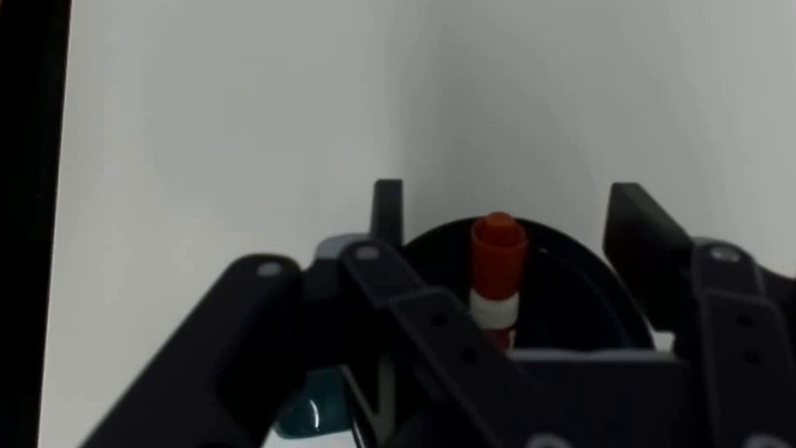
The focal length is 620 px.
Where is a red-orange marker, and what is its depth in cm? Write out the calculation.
Position in the image: (498, 242)
Opposite edges: (471, 280), (520, 281)
Size in pixels = sqrt((520 - 471)^2 + (281 - 280)^2) = 49 px
Actual size ≈ 1.5 cm
Depth = focal length * actual size / size in pixels = 620 * 1.5 / 49 = 19.0 cm
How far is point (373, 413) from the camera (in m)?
0.111
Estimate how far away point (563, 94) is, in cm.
33.6
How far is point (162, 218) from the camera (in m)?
0.311
